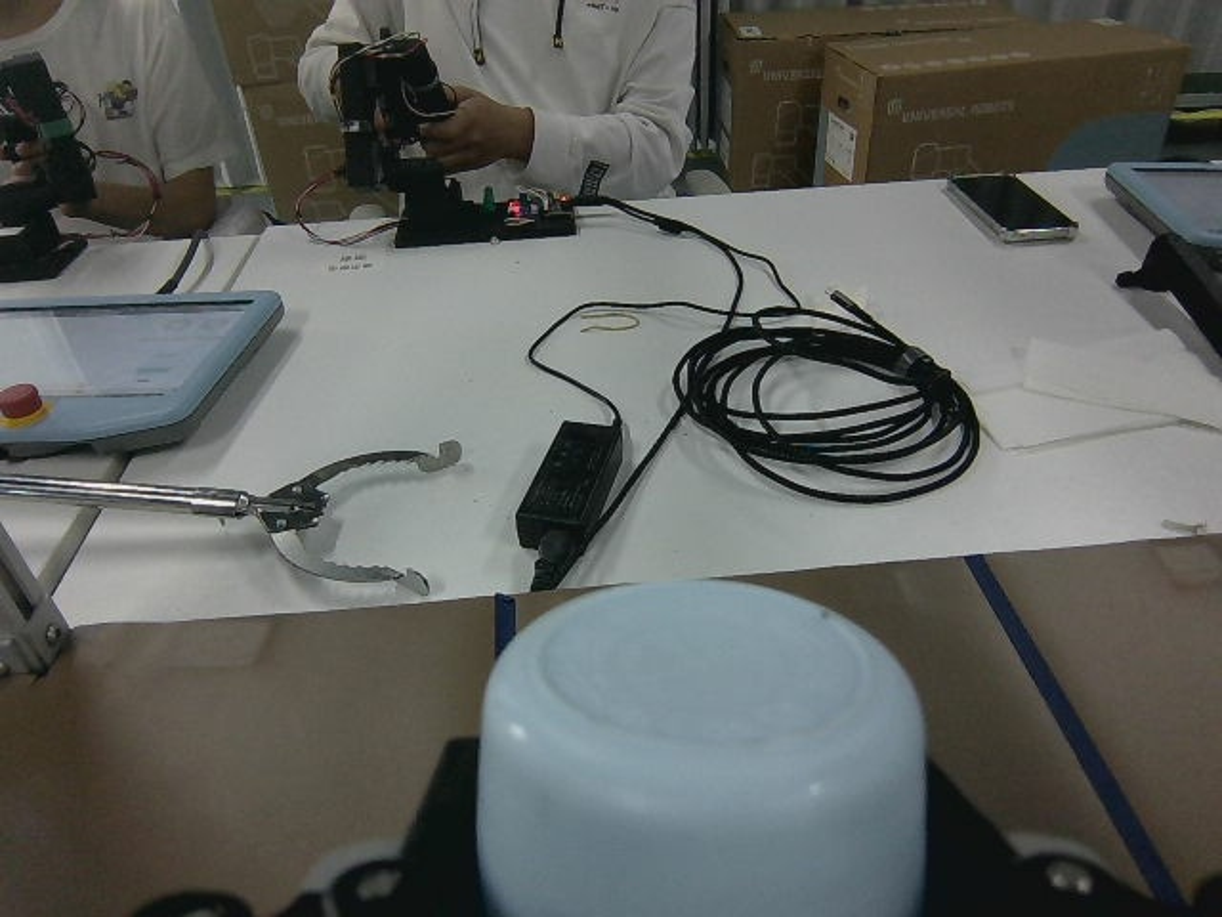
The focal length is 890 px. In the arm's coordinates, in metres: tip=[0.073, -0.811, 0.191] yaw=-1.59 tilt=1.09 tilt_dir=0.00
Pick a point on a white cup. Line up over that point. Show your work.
White cup: at (701, 749)
Where the gripper would land: (680, 778)
Gap right in the picture: about 0.001 m
Gap up in the picture: about -0.035 m, ignoring height (the point only appears above the landing spot because of the viewpoint)
Picture right, in the arm's axes = (cos(yaw), sin(yaw)) = (cos(-1.59), sin(-1.59)) = (-0.019, -1.000)
Picture up, in the arm's axes = (-sin(yaw), cos(yaw)) = (1.000, -0.019)
Move = gap right * picture right + gap up * picture up = 0.001 * (-0.019, -1.000) + (-0.035) * (1.000, -0.019) = (-0.035, 0.000) m
Goal = tip + move = (0.073, -0.811) + (-0.035, 0.000) = (0.038, -0.811) m
Distance to move = sqrt((-0.035)^2 + 0.000^2) = 0.035 m
Lined up already (within 0.02 m)? 0.035 >= 0.02, so no
